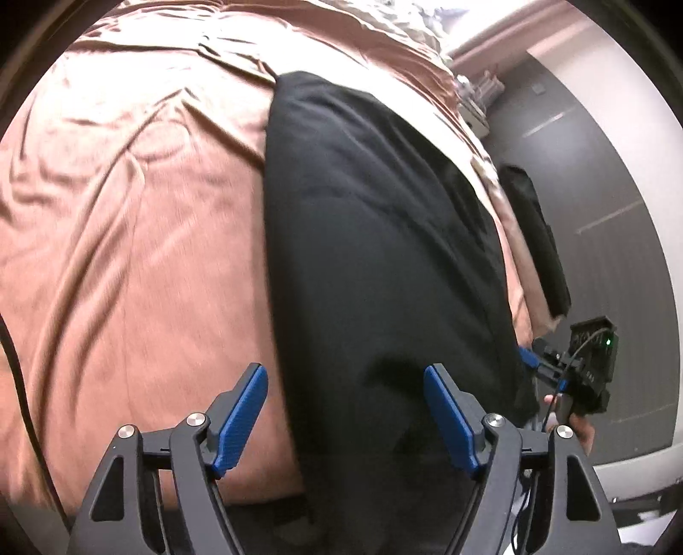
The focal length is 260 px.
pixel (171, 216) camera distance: 12.9 centimetres
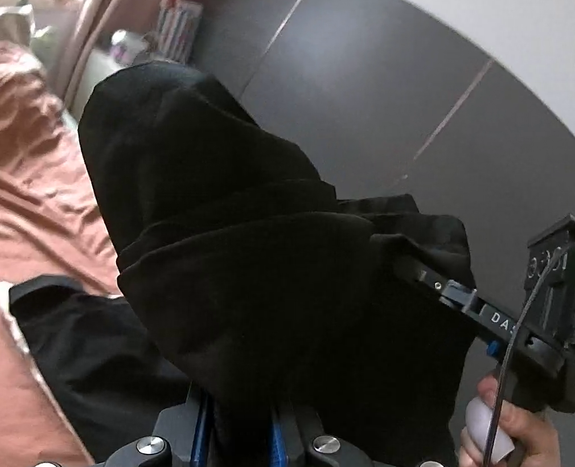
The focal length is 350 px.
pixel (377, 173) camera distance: 113.7 centimetres
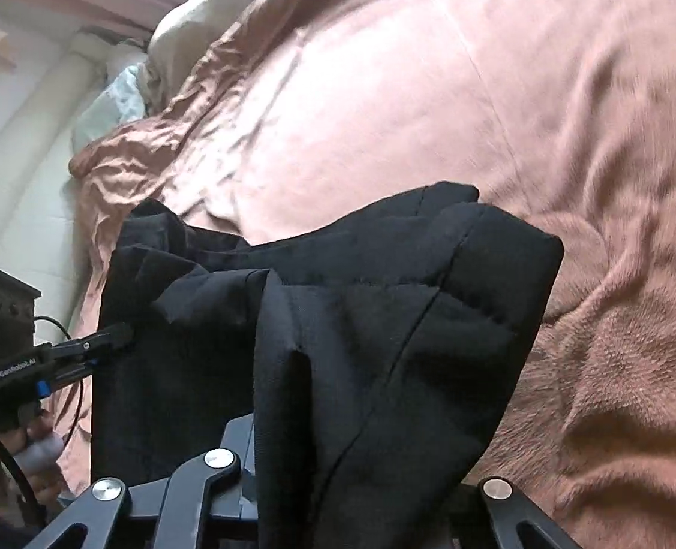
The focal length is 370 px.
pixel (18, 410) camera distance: 17.4 centimetres
